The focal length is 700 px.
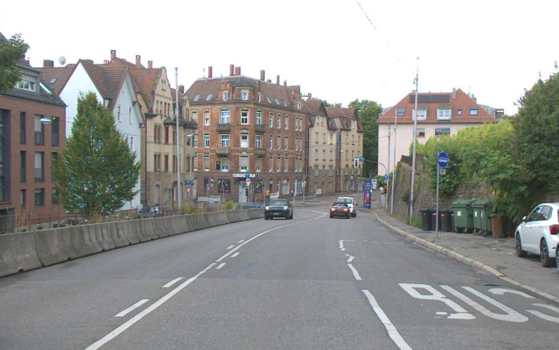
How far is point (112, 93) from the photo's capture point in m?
70.2

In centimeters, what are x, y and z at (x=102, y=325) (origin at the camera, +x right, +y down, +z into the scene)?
(-212, 171, 838)

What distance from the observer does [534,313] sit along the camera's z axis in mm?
9661

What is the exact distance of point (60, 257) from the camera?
691 inches

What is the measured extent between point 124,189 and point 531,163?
21.6 meters

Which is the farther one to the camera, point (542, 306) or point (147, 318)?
point (542, 306)

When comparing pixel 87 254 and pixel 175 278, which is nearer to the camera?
pixel 175 278

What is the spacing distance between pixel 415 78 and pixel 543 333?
36.5m

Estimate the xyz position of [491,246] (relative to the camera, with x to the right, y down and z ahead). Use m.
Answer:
(6.53, 2.10, 21.09)

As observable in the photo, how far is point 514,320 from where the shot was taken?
8838mm

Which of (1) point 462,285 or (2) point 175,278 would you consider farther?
(2) point 175,278

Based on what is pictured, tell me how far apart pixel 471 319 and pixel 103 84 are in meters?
65.7

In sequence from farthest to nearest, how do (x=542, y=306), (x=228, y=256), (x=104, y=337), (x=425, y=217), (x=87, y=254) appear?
(x=425, y=217) → (x=87, y=254) → (x=228, y=256) → (x=542, y=306) → (x=104, y=337)

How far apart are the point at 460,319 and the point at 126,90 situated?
67978 mm

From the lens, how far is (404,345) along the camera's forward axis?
704 centimetres

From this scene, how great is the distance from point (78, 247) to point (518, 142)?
15.1 metres

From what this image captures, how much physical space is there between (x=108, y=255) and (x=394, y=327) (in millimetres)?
13063

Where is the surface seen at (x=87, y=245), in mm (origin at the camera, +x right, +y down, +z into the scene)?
(-5413, 1887, 19864)

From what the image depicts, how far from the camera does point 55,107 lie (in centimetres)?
5832

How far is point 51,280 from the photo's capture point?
13.4 m

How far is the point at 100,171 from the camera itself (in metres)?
35.5

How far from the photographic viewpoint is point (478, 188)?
3223 cm

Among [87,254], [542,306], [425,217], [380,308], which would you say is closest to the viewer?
[380,308]
